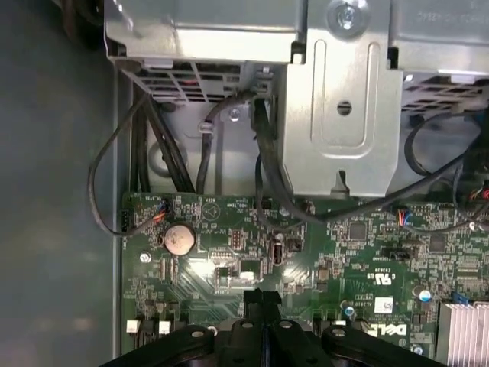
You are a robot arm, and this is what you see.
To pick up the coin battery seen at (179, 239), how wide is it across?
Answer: The coin battery seen at (179, 239): about 0.9 inches.
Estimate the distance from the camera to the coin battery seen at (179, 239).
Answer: Looks like 8.0 inches.
